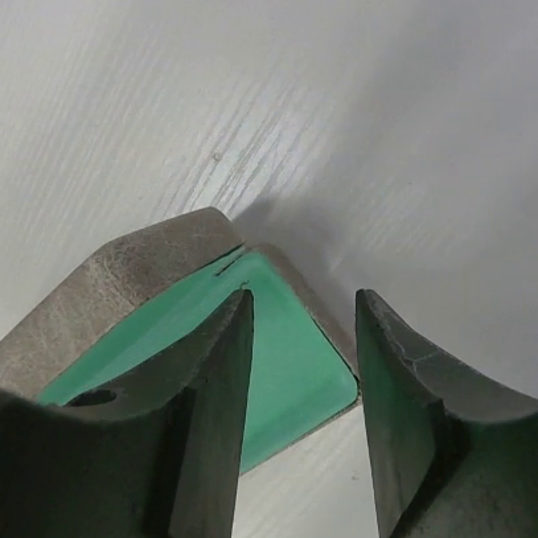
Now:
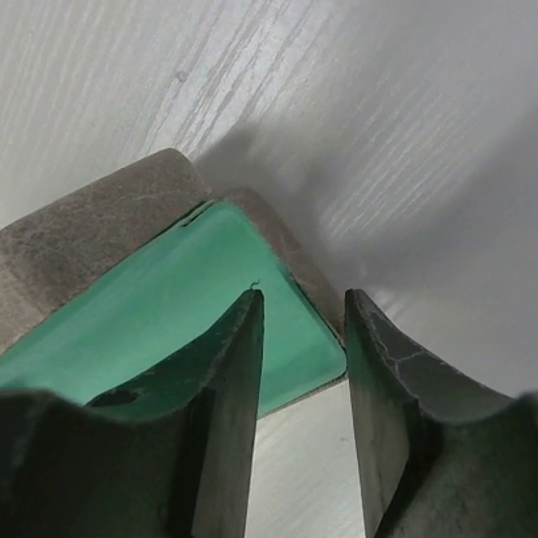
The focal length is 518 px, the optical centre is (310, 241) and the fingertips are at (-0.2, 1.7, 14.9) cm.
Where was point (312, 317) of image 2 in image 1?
[327, 350]
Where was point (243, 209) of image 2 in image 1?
[268, 257]
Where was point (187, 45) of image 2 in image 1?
[222, 133]
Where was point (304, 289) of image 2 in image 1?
[319, 324]
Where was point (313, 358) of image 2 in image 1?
[328, 391]
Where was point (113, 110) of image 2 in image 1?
[158, 185]
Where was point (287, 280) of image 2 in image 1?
[305, 317]
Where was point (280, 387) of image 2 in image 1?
[298, 422]
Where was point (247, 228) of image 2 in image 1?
[271, 273]
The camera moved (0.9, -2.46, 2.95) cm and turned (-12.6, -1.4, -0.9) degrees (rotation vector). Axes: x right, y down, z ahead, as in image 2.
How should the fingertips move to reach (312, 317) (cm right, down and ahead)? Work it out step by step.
Match in image 1: (327, 350)
Lens distortion: small
Corrected for the turn = (327, 350) rotated by (12.6, 1.4, 0.9) degrees = (338, 235)
Shift in y = 235 - 317 = -82 px
Pixels from centre = 235 - 241 = -6 px
Depth = (focal length · move down - pixels from centre · move ahead) / shift = (518 · (-2.46) - (-6) · 2.95) / (-82) = (-1274.28 - (-17.7)) / (-82) = -1256.58 / (-82) = 15.3 cm
Right of the camera = (x - centre x) · depth / focal length = (312 - 310) · 15.3 / 518 = 0.1 cm
Down from the camera = (y - centre y) · depth / focal length = (317 - 241) · 15.3 / 518 = 2.2 cm
Offset = (right, down, depth) - fingertips = (0.1, 2.2, 15.3) - (-0.2, 1.7, 14.9) = (0.3, 0.5, 0.4) cm
Would the fingertips close on that exact spot? yes
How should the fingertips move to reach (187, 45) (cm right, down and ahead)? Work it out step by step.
Match in image 1: (222, 133)
Lens distortion: small
Corrected for the turn = (222, 133) rotated by (12.6, 1.4, 0.9) degrees = (232, 6)
Shift in x = 232 - 187 = 45 px
Pixels from centre = 232 - 310 = -78 px
Depth = (focal length · move right - pixels from centre · move ahead) / shift = (518 · 0.9 - (-78) · 2.95) / 45 = (466.2 - (-230.1)) / 45 = 696.3 / 45 = 15.5 cm
Right of the camera = (x - centre x) · depth / focal length = (187 - 310) · 15.5 / 518 = -3.7 cm
Down from the camera = (y - centre y) · depth / focal length = (45 - 241) · 15.5 / 518 = -5.9 cm
Offset = (right, down, depth) - fingertips = (-3.7, -5.9, 15.5) - (-0.2, 1.7, 14.9) = (-3.5, -7.6, 0.6) cm
Would the fingertips close on that exact spot? no
